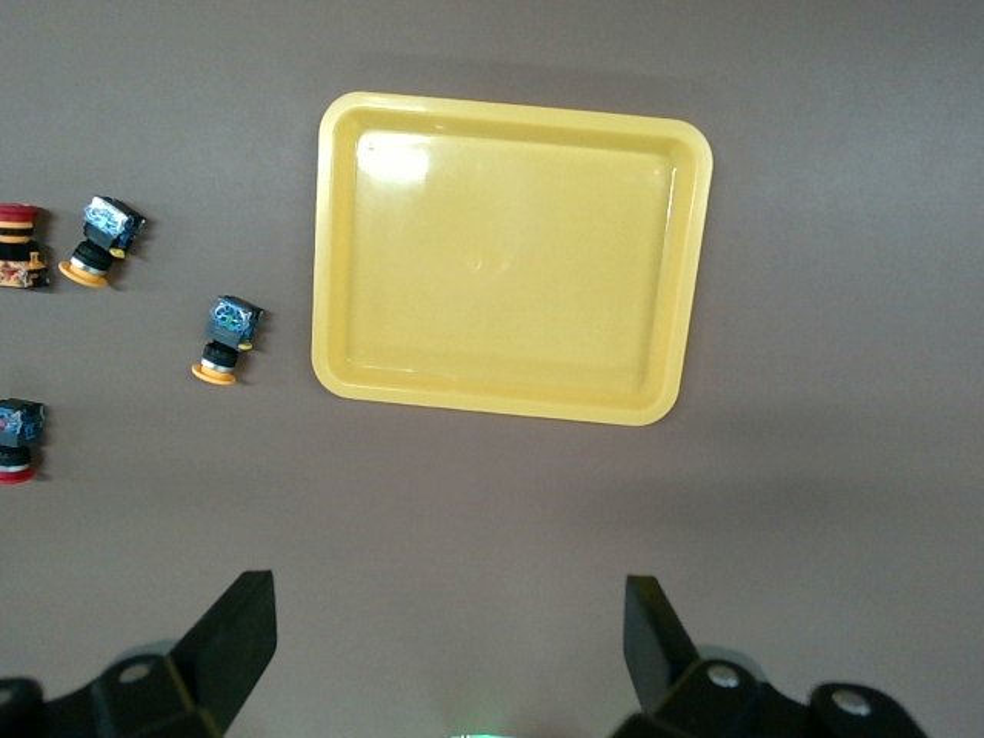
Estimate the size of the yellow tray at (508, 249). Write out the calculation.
Physical size ~ 33.2 cm
Opposite edges: (316, 241), (696, 276)
Size in pixels = sqrt((696 - 316)**2 + (276 - 241)**2) = 382 px
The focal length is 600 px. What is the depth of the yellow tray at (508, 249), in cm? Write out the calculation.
Depth = focal length * physical size / size in pixels = 600 * 33.2 / 382 = 52.1 cm
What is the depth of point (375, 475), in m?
0.589
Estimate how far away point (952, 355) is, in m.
0.544
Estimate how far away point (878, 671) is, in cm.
60.9
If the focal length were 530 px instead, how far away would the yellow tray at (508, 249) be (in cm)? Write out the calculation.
Depth = focal length * physical size / size in pixels = 530 * 33.2 / 382 = 46.1 cm
